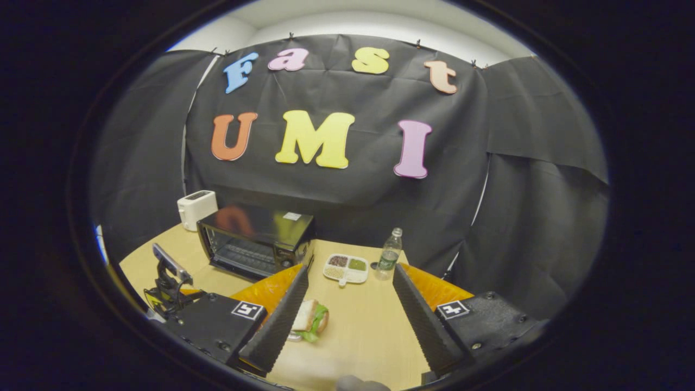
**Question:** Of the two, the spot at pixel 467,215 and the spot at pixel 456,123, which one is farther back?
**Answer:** It's the spot at pixel 467,215.

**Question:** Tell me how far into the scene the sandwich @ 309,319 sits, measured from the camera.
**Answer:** The depth is 249 millimetres.

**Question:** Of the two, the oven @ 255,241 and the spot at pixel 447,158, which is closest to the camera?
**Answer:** Going with the oven @ 255,241.

